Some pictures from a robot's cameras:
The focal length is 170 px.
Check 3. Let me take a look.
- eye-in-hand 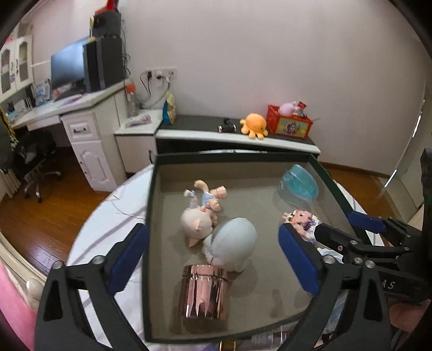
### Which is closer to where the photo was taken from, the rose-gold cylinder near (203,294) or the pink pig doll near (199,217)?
The rose-gold cylinder

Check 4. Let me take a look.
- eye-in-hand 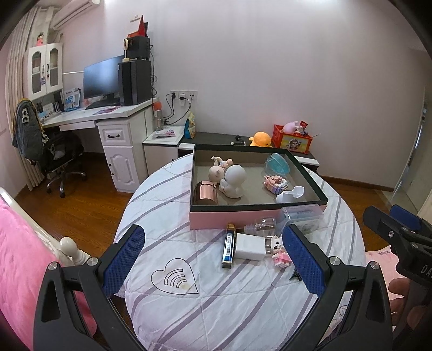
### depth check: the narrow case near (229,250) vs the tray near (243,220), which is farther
The tray

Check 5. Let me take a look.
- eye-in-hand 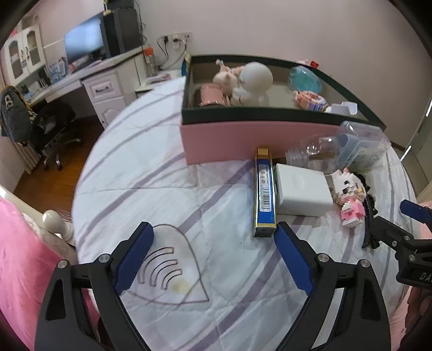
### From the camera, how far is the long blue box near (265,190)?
~12.0 cm

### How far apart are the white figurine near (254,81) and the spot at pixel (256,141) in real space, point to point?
~8.7 cm

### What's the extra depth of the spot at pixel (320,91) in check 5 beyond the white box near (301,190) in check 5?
~13.2 cm

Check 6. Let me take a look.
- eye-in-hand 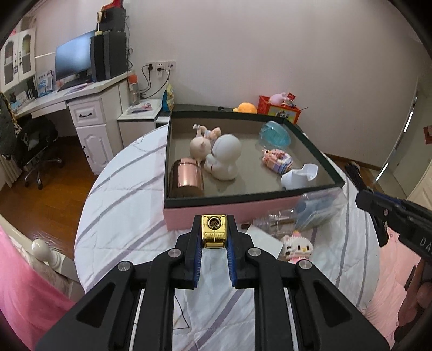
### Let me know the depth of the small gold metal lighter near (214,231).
~9.6 cm

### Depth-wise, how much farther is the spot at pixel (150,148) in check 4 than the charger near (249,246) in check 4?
~100.8 cm

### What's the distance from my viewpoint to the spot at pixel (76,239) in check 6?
~16.2 cm

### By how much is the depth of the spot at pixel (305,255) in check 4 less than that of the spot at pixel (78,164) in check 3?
124.0 cm

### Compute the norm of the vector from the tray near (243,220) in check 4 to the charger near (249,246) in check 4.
~5.3 cm

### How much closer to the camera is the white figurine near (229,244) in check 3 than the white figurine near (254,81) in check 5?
3.5 cm

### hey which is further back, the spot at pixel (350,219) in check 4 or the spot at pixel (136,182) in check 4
The spot at pixel (136,182) in check 4

